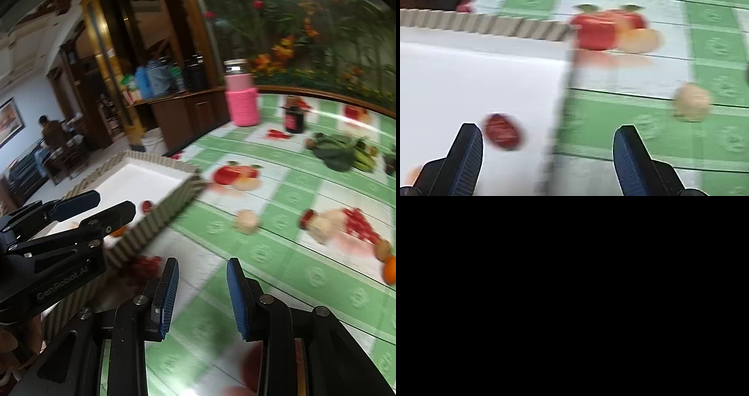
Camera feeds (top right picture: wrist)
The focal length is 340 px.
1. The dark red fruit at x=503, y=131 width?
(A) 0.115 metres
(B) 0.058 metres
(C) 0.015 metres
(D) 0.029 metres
D
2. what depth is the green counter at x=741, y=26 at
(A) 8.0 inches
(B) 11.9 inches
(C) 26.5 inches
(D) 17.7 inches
B
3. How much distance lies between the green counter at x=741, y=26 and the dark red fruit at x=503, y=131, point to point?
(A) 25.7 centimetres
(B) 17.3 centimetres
A
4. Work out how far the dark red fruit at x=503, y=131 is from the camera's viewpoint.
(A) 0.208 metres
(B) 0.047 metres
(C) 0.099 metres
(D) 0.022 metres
A
